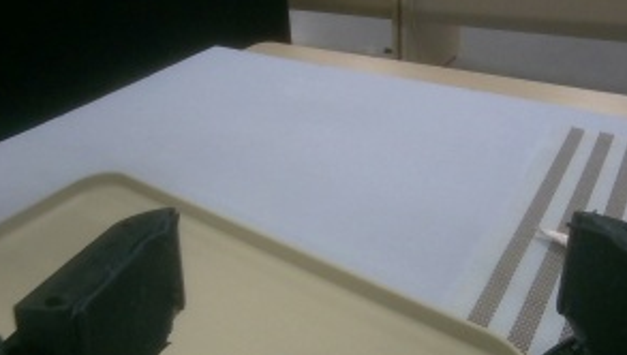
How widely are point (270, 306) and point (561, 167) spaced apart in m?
0.250

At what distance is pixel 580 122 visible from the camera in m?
0.409

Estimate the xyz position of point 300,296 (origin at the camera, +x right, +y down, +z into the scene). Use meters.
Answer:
(-0.007, 0.072, 0.277)

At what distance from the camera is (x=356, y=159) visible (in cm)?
40.3

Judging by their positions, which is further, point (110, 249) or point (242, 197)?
point (242, 197)

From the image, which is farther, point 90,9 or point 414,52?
point 414,52

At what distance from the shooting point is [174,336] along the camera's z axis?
26.1 centimetres

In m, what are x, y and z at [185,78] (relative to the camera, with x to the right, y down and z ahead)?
(-0.158, -0.122, 0.584)

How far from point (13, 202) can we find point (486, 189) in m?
0.384

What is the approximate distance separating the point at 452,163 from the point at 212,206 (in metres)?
0.197

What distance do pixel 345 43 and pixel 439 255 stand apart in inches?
89.17

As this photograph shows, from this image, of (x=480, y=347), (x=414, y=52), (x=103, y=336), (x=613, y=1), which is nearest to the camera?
(x=103, y=336)

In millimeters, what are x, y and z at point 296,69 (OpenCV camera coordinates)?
(-20, -132, 578)

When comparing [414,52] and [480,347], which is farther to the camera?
[414,52]

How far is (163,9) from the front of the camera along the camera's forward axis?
108.4 cm

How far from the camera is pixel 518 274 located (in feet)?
0.899

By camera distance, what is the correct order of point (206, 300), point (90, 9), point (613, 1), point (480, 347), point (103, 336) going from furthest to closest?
point (613, 1)
point (90, 9)
point (206, 300)
point (480, 347)
point (103, 336)

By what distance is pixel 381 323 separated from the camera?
252 millimetres

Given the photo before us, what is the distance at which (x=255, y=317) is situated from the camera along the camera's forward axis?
0.267 m

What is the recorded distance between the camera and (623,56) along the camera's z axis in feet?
6.801

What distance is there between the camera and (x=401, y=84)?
0.519 m

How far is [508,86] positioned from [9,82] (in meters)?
0.829

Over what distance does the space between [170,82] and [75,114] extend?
11.2 centimetres
